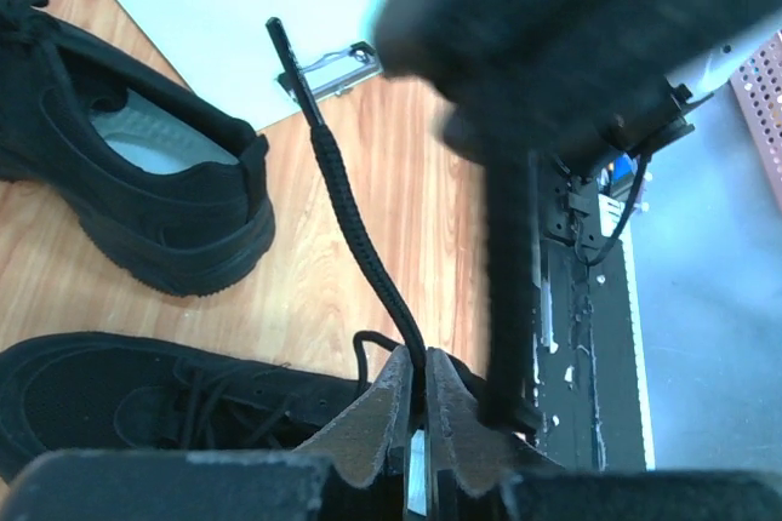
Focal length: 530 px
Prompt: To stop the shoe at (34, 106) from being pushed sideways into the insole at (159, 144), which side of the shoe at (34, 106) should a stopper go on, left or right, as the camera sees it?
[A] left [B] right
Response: [B]

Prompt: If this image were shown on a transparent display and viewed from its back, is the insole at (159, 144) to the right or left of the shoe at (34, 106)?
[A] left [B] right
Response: [A]

